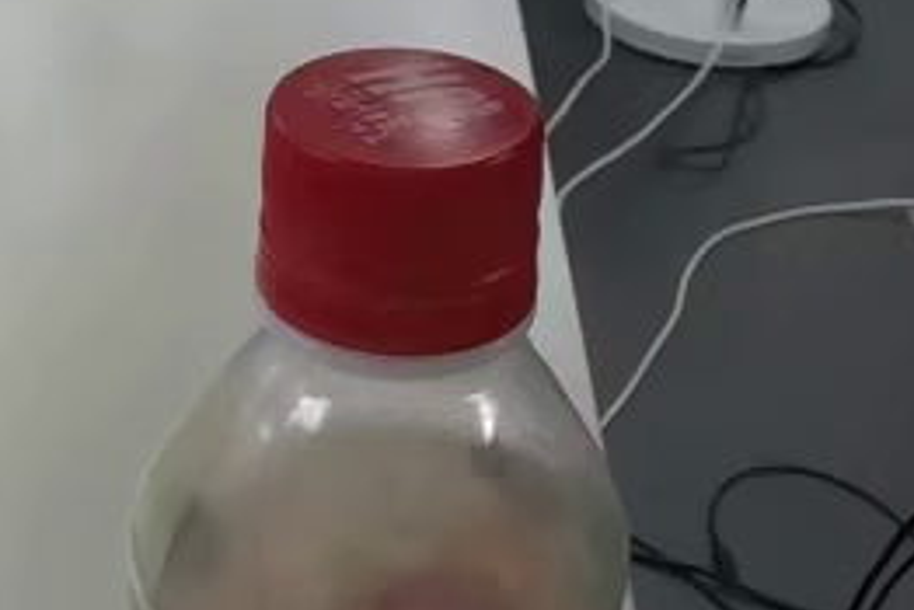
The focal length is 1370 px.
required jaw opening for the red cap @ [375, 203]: 2.9 cm.
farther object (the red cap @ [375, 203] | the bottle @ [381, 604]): The bottle.
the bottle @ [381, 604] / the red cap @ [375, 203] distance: 4.9 cm.
